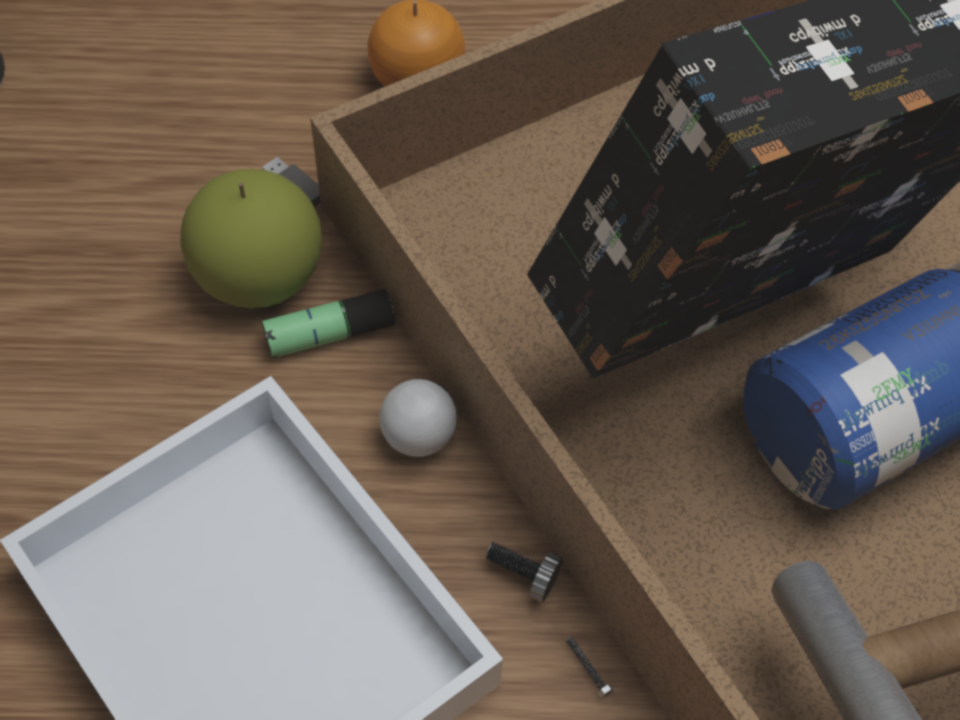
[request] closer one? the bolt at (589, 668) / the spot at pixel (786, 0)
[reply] The bolt at (589, 668).
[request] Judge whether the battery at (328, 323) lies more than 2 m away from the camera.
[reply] No.
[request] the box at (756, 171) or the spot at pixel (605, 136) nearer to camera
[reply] The box at (756, 171).
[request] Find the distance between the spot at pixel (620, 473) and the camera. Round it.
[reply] Roughly 0.71 m.
